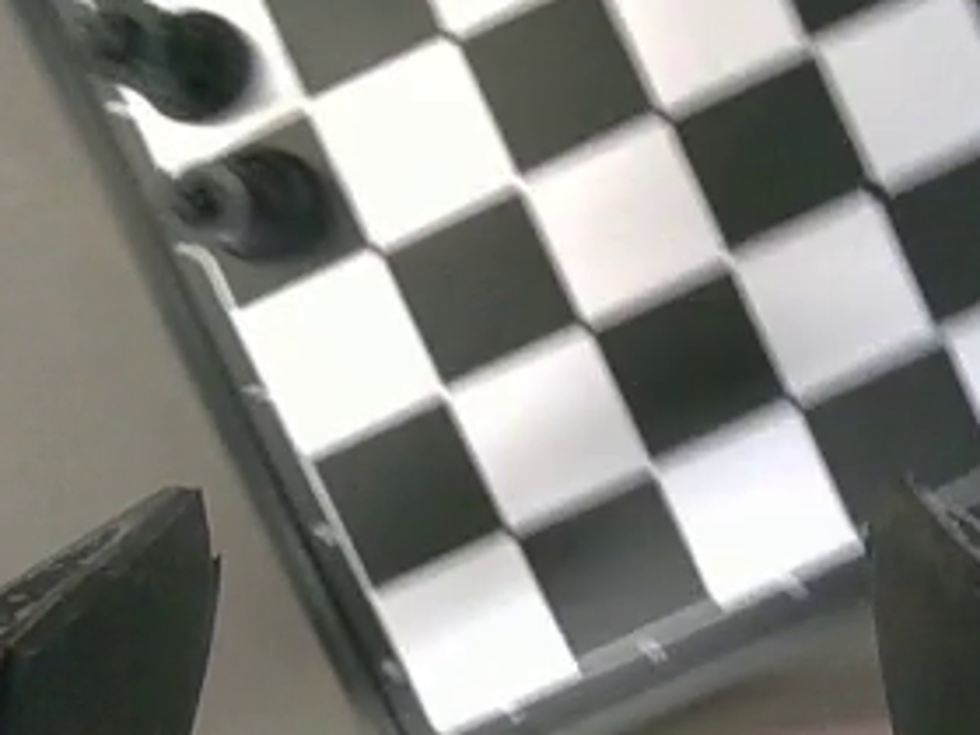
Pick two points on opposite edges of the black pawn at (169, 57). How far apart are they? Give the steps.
Physical span ≈ 2.2 cm
Opposite edges: (162, 115), (176, 11)
Span in pixels = √((176 − 162)² + (115 − 11)²) = 105 px
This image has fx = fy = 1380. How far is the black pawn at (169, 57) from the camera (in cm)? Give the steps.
Depth = focal length × physical span / span in pixels = 1380 × 2.2 / 105 = 28.9 cm
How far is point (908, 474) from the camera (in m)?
0.313
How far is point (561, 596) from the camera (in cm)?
31.4
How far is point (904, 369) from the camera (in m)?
0.311
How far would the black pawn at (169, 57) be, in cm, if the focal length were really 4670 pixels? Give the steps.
Depth = focal length × physical span / span in pixels = 4670 × 2.2 / 105 = 97.8 cm
